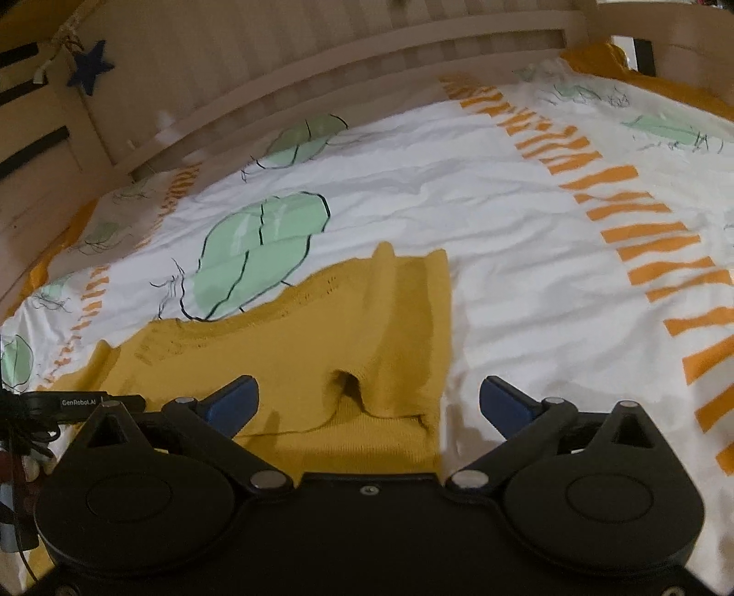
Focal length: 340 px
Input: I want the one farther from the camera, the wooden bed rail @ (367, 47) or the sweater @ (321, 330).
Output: wooden bed rail
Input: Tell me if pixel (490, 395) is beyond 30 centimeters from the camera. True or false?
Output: false
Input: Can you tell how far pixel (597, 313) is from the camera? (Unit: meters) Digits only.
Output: 0.182
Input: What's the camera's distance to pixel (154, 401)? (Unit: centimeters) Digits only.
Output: 26.1
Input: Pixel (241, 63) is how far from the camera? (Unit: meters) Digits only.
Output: 0.863
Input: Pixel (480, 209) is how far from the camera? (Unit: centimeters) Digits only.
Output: 30.5
